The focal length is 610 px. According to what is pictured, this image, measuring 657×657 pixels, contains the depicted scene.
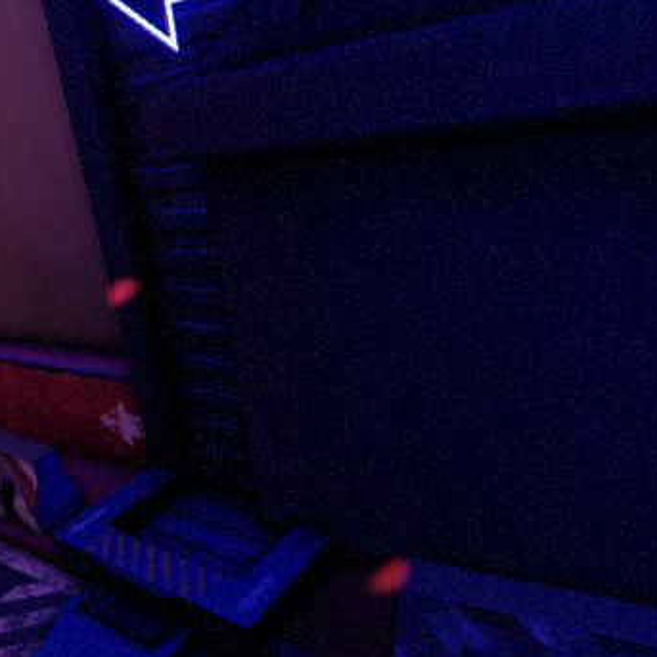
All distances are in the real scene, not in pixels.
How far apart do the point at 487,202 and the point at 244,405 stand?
2.67m

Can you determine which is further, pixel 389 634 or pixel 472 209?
pixel 389 634

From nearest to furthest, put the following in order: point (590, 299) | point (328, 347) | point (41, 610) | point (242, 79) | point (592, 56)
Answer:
point (592, 56) → point (590, 299) → point (242, 79) → point (328, 347) → point (41, 610)

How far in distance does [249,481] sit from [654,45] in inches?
188

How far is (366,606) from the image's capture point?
481 centimetres

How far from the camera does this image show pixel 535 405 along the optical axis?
4.09 metres

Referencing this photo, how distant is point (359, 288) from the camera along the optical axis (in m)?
4.46

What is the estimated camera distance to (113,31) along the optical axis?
208 inches

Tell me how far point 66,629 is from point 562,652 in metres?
3.88

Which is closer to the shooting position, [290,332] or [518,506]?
[518,506]

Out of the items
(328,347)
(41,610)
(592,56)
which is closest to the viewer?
(592,56)

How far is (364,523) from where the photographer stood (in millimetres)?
5149

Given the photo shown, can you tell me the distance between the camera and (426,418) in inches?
178

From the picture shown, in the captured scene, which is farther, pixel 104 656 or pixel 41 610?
pixel 41 610

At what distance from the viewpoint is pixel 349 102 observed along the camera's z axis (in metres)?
3.78

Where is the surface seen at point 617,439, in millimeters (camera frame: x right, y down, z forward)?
(1693, 696, 3907)

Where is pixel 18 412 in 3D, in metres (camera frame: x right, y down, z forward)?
(-4.44, 1.19, 8.12)

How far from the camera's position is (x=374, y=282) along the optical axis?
438 centimetres

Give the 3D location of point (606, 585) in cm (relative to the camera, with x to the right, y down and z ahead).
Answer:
(183, 175, 423)

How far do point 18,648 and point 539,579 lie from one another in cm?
431

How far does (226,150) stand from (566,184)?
210cm

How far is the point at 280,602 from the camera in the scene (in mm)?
4635

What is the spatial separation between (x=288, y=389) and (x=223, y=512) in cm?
191
